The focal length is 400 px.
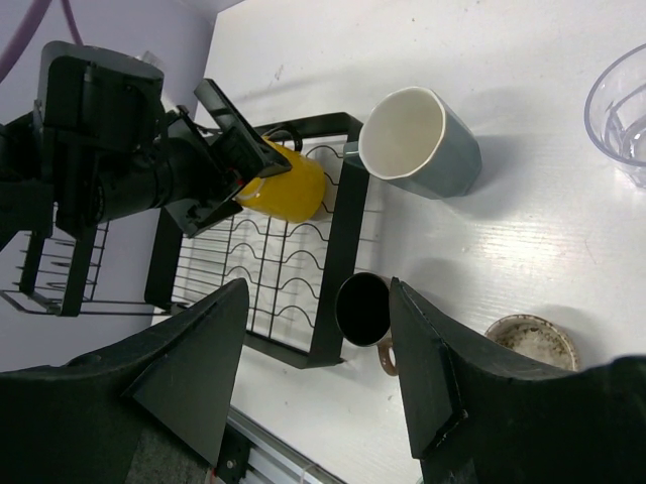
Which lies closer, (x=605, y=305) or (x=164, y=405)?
(x=164, y=405)

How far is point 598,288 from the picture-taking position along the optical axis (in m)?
0.32

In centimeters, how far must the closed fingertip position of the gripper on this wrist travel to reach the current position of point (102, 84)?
20.3

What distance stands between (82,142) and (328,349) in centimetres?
29.9

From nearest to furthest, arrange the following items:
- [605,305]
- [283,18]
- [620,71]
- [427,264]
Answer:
1. [620,71]
2. [605,305]
3. [427,264]
4. [283,18]

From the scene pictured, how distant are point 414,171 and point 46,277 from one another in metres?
0.52

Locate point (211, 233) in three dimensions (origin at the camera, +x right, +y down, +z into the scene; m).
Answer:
(-0.203, -0.011, 0.676)

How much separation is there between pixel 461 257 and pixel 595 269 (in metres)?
0.11

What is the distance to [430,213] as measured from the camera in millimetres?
429

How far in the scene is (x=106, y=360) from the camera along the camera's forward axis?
0.07 m

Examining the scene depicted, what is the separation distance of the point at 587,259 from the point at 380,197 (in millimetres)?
225

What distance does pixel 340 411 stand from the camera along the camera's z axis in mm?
462

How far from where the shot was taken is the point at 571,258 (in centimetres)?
33.4

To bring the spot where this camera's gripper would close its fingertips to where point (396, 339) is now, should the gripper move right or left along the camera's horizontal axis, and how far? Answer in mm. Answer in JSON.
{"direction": "right", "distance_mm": 26}

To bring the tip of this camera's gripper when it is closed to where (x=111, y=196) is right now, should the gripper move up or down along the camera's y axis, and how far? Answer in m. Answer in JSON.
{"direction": "up", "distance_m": 0.049}

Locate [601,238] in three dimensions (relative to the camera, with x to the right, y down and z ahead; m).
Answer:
(0.223, -0.001, 0.323)

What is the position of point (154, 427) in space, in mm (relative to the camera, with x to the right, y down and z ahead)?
(-33, 35, 73)

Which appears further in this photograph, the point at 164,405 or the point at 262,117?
the point at 262,117

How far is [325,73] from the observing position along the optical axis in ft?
1.88

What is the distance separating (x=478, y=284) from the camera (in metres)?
0.38

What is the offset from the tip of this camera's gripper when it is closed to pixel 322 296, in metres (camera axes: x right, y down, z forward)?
(-0.003, 0.042, 0.266)

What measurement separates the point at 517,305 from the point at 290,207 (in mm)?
267

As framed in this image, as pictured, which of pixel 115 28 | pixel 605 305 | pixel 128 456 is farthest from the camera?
pixel 115 28

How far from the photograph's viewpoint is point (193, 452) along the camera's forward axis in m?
0.09

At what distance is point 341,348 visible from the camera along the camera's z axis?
47.6 cm

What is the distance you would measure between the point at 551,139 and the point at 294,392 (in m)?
0.41
